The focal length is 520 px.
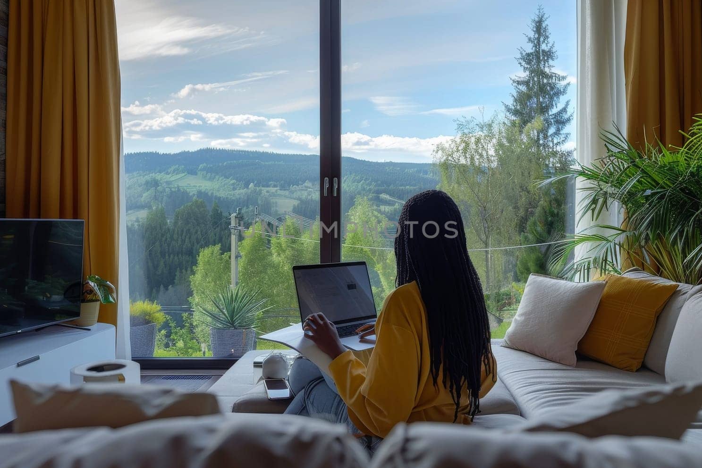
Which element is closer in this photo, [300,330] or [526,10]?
[300,330]

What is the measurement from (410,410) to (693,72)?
313 centimetres

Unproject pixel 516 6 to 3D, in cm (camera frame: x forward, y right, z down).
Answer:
(360, 114, -157)

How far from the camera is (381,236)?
3.67 m

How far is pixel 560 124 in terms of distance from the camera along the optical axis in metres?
3.57

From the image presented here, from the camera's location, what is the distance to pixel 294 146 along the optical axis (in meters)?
3.67

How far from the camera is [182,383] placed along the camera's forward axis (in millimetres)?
3366

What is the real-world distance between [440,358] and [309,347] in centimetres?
38

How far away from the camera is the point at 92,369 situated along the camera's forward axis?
2.33m

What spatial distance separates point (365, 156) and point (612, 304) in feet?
6.13

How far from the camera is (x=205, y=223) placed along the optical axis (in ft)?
12.1

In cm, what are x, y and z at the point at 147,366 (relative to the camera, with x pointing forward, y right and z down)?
(366, -142, 92)

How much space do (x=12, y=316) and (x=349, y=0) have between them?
111 inches

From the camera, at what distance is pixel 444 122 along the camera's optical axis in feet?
11.9

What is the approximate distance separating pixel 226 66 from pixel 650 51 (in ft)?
9.11

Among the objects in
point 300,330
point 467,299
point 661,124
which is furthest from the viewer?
point 661,124

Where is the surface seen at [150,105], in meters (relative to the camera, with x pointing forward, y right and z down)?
(3.72, -1.43, -0.92)

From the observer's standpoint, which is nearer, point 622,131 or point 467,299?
point 467,299

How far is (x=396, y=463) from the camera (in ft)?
1.76

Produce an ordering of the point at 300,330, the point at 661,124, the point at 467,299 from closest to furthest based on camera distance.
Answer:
the point at 467,299, the point at 300,330, the point at 661,124

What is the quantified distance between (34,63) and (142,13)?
0.80 meters

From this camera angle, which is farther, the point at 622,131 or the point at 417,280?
the point at 622,131

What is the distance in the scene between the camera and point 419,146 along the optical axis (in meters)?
3.65
